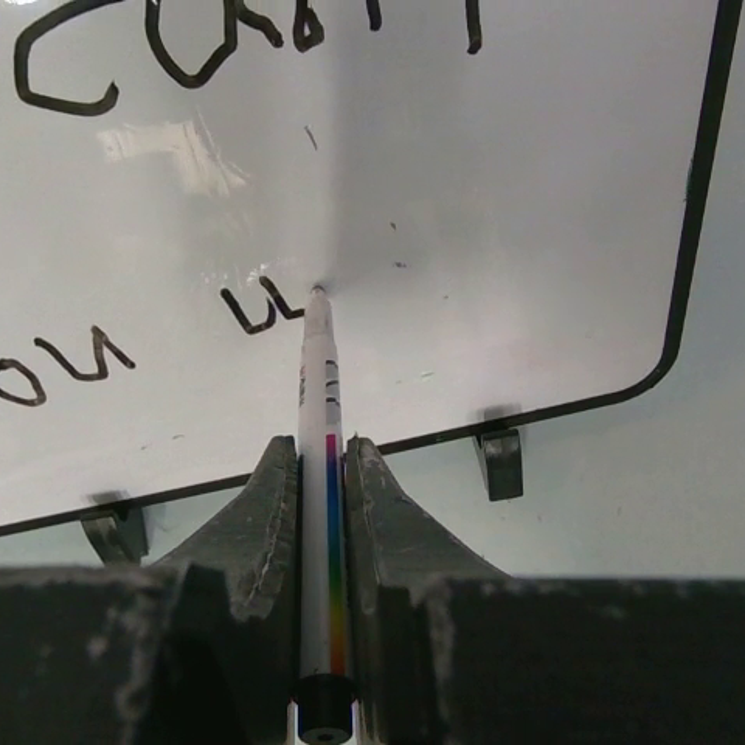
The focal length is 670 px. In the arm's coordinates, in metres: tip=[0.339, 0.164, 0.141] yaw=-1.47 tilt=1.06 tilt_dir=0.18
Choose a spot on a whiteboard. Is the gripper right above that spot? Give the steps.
Whiteboard: pixel (16, 185)
Where the gripper would land: (327, 452)
Gap right in the image ≈ -0.080 m
Gap up in the image ≈ 0.067 m
Image right, in the arm's axes = (cos(yaw), sin(yaw)) = (cos(-1.47), sin(-1.47)) = (0.101, -0.995)
Image up, in the arm's axes = (-sin(yaw), cos(yaw)) = (0.995, 0.101)
Move = gap right × image right + gap up × image up = -0.080 × (0.101, -0.995) + 0.067 × (0.995, 0.101) = (0.059, 0.086) m
Target = tip + move = (0.339, 0.164) + (0.059, 0.086) = (0.398, 0.250) m
Distance to move = √(0.059² + 0.086²) = 0.104 m
Lined up (within 0.02 m)? 0.104 ≥ 0.02, so no
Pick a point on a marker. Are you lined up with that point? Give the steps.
Marker: pixel (326, 691)
Where the gripper would land: (327, 452)
Gap right in the image ≈ 0.009 m
Gap up in the image ≈ -0.034 m
Image right, in the arm's axes = (cos(yaw), sin(yaw)) = (cos(-1.47), sin(-1.47)) = (0.101, -0.995)
Image up, in the arm's axes = (-sin(yaw), cos(yaw)) = (0.995, 0.101)
Move = gap right × image right + gap up × image up = 0.009 × (0.101, -0.995) + (-0.034) × (0.995, 0.101) = (-0.033, -0.012) m
Target = tip + move = (0.339, 0.164) + (-0.033, -0.012) = (0.306, 0.152) m
Distance to move = √((-0.033)² + (-0.012)²) = 0.035 m
Lined up (within 0.02 m)? 0.035 ≥ 0.02, so no
